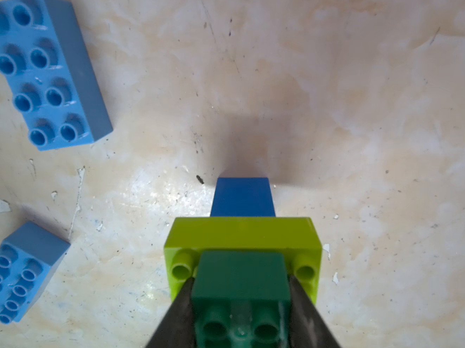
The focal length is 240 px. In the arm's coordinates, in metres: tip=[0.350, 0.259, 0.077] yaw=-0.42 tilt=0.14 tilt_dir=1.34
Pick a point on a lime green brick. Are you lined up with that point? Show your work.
Lime green brick: pixel (242, 235)
Spot straight below the gripper: (241, 290)
Offset right in the image ≈ -0.001 m
Offset up in the image ≈ 0.024 m
Image right, in the arm's axes = (cos(yaw), sin(yaw)) = (cos(-0.42), sin(-0.42)) = (0.913, -0.408)
Image up, in the arm's axes = (-sin(yaw), cos(yaw)) = (0.408, 0.913)
Move = offset right · image right + offset up · image up = -0.001 · (0.913, -0.408) + 0.024 · (0.408, 0.913) = (0.009, 0.022) m
Goal = tip + move = (0.350, 0.259) + (0.009, 0.022) = (0.359, 0.281) m
Distance to move = √(0.009² + 0.022²) = 0.024 m
Lined up (within 0.02 m)? 0.024 ≥ 0.02, so no
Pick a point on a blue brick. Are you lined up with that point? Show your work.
Blue brick: pixel (243, 196)
Spot straight below the gripper: (241, 290)
Offset right in the image ≈ -0.001 m
Offset up in the image ≈ 0.017 m
Image right, in the arm's axes = (cos(yaw), sin(yaw)) = (cos(-0.42), sin(-0.42)) = (0.913, -0.408)
Image up, in the arm's axes = (-sin(yaw), cos(yaw)) = (0.408, 0.913)
Move = offset right · image right + offset up · image up = -0.001 · (0.913, -0.408) + 0.017 · (0.408, 0.913) = (0.006, 0.016) m
Goal = tip + move = (0.350, 0.259) + (0.006, 0.016) = (0.356, 0.275) m
Distance to move = √(0.006² + 0.016²) = 0.017 m
Lined up (within 0.02 m)? 0.017 < 0.02, so yes
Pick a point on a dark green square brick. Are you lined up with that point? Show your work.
Dark green square brick: pixel (241, 311)
Spot straight below the gripper: (241, 290)
Offset right in the image ≈ 0.000 m
Offset up in the image ≈ 0.014 m (measured in the arm's xy plane; from this camera angle, the point appears below the landing spot)
Image right, in the arm's axes = (cos(yaw), sin(yaw)) = (cos(-0.42), sin(-0.42)) = (0.913, -0.408)
Image up, in the arm's axes = (-sin(yaw), cos(yaw)) = (0.408, 0.913)
Move = offset right · image right + offset up · image up = 0.000 · (0.913, -0.408) + 0.014 · (0.408, 0.913) = (0.006, 0.013) m
Goal = tip + move = (0.350, 0.259) + (0.006, 0.013) = (0.356, 0.272) m
Distance to move = √(0.006² + 0.013²) = 0.014 m
Lined up (within 0.02 m)? 0.014 < 0.02, so yes
